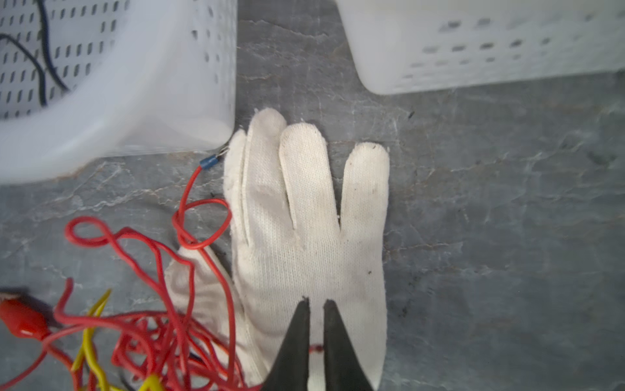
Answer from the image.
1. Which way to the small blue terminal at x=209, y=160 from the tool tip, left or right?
left
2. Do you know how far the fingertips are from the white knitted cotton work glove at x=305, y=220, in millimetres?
roughly 49 millimetres
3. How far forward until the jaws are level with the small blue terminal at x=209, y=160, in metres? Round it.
roughly 0.08 metres
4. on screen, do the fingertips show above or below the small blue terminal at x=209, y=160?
below
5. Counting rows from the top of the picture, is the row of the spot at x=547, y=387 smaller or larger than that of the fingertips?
larger
